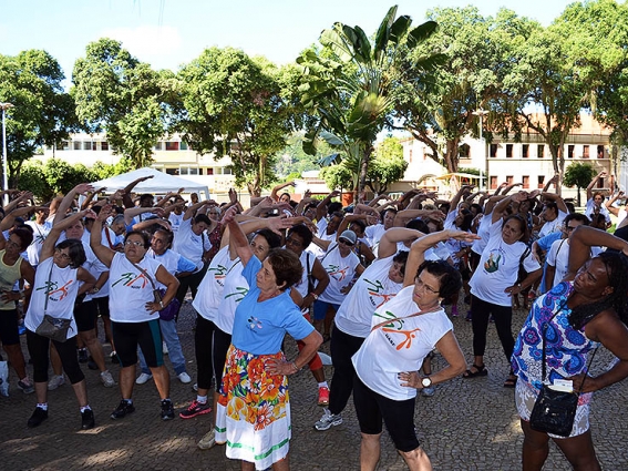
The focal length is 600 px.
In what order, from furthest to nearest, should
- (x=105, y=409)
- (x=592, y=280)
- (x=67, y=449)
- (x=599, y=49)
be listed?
(x=599, y=49), (x=105, y=409), (x=67, y=449), (x=592, y=280)

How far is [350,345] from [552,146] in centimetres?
3583

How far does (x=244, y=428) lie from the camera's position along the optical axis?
3.69 m

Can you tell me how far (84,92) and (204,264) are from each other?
83.9 feet

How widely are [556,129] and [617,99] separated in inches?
202

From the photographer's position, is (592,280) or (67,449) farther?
(67,449)

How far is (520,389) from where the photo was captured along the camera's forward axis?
143 inches

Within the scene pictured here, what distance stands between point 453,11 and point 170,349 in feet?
104

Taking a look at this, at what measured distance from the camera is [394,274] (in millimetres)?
4607

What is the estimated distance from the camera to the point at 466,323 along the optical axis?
30.3ft

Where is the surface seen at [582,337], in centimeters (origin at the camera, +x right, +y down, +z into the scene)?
(148, 56, 331)

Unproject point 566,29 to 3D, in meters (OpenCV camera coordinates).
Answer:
(14.09, -11.49, 33.48)

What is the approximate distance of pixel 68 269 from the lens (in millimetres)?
5370

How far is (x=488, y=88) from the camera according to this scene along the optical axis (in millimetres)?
33559

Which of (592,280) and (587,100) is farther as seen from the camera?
(587,100)

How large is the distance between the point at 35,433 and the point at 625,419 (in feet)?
17.1

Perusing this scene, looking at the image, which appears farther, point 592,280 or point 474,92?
point 474,92

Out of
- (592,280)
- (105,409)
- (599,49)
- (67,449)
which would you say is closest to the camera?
(592,280)

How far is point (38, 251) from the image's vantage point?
25.7 feet

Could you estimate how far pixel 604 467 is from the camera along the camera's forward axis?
14.7 feet

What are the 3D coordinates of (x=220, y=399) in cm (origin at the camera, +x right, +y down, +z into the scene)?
(-60, 106, 389)

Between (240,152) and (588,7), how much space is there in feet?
66.2

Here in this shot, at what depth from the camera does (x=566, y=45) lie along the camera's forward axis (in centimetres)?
3199
